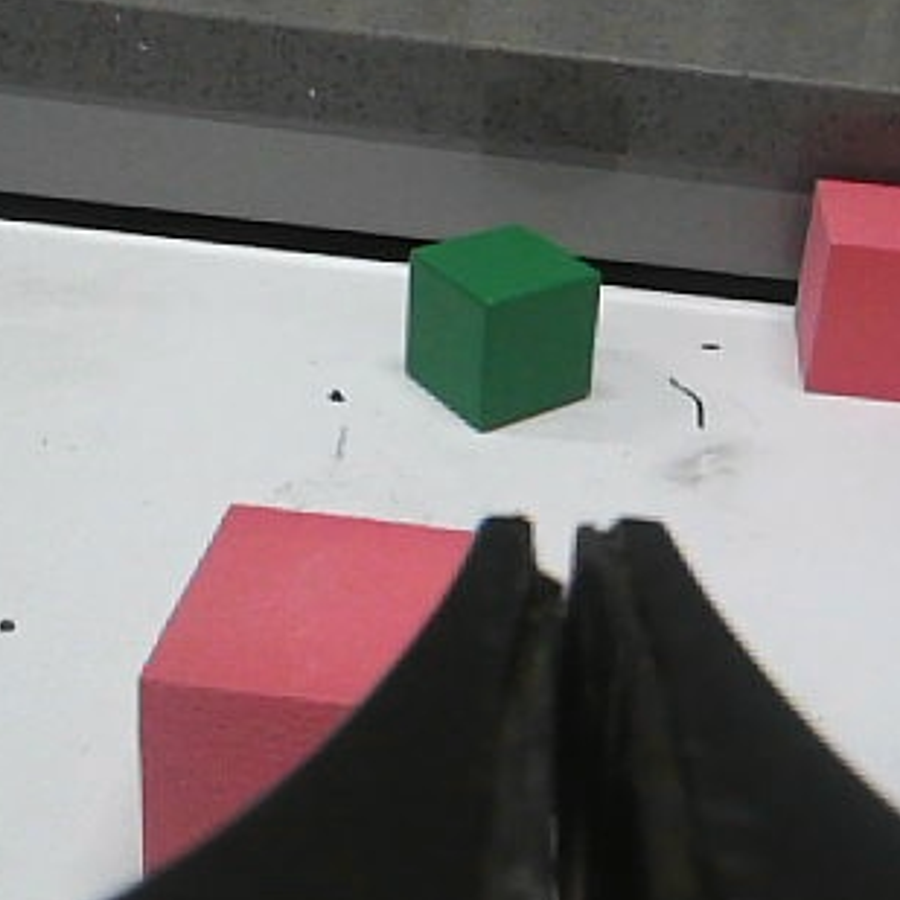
### Pulled directly away from the camera, would the green cube at (x=505, y=304) lead the way ahead of the red block at (x=298, y=610)?
Yes

### In a per-half count of items, which half's total, left or right, does the red block at (x=298, y=610) not add to?
Right

### Claim one: the green cube at (x=505, y=304) sits left of the red block at (x=298, y=610). Claim two: the green cube at (x=505, y=304) sits right of the red block at (x=298, y=610). Which claim is false, the first claim or the second claim?
The first claim

